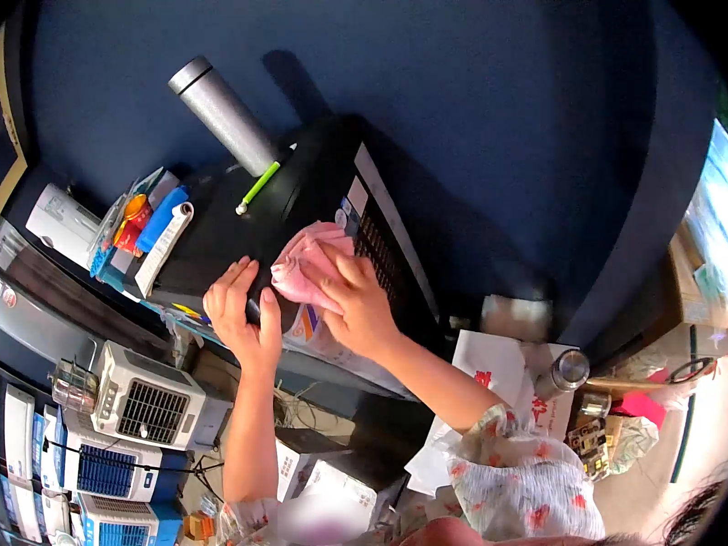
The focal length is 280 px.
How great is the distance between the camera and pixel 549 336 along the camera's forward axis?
26.22 inches

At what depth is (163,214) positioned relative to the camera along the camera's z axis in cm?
49.3

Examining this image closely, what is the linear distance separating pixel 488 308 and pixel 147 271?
91.6 cm

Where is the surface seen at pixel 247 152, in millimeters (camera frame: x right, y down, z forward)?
(-171, -183, 366)

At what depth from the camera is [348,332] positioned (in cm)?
29.7

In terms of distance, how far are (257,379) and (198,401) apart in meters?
1.612

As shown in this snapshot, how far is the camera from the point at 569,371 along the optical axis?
15.46 inches

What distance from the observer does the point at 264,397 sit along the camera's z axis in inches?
10.90

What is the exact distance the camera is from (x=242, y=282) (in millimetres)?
262

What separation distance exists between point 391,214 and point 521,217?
0.310 meters

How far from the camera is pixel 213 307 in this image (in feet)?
0.867

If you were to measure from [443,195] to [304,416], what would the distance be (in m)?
1.491

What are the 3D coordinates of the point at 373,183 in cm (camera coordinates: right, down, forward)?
(1.9, -16.2, 49.1)

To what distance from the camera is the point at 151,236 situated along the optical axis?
478mm

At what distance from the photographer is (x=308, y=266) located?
11.60 inches

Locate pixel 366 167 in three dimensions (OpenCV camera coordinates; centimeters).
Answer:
(0.6, -18.4, 46.5)

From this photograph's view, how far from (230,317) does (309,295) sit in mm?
84
